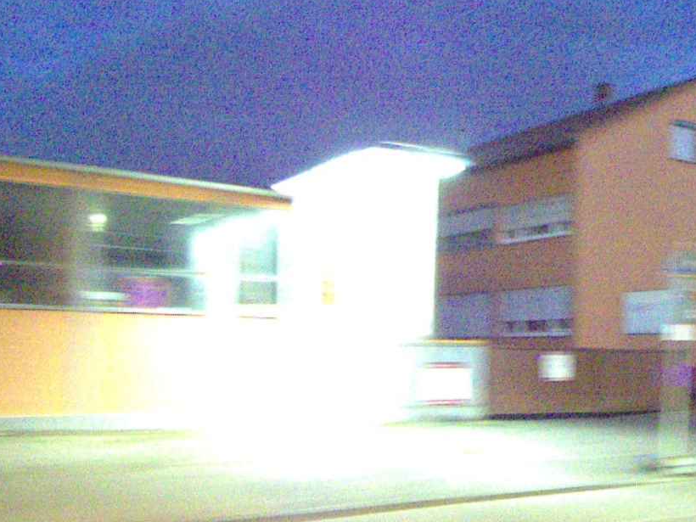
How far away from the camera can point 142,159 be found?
14.9 m

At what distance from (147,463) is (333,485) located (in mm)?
3021

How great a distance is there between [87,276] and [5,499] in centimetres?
633

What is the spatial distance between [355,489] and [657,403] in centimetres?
1459

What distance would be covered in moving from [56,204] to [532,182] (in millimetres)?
16798

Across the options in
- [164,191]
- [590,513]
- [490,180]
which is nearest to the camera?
[590,513]

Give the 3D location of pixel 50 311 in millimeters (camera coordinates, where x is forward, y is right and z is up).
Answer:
(14013, -4977, -828)

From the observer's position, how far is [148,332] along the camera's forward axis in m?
14.8

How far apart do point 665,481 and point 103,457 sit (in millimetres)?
7440

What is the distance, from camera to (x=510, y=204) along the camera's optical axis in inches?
1138

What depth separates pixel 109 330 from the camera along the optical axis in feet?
47.5

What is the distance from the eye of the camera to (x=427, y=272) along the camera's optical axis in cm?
1226

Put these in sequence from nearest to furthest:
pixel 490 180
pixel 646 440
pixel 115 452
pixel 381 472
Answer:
pixel 381 472
pixel 115 452
pixel 646 440
pixel 490 180

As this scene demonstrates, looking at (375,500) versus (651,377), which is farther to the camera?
(651,377)

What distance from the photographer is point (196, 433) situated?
14.9 metres

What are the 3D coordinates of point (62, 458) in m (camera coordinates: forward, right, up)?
(11.09, -3.85, -2.56)

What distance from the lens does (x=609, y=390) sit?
20.5 m

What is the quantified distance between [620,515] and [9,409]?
32.4 feet

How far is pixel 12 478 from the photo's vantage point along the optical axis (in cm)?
951

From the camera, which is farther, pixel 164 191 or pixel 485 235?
pixel 485 235

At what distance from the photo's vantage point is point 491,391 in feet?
61.3

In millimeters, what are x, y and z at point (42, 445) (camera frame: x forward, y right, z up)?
(12396, -4588, -2669)

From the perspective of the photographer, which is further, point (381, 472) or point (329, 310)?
point (329, 310)
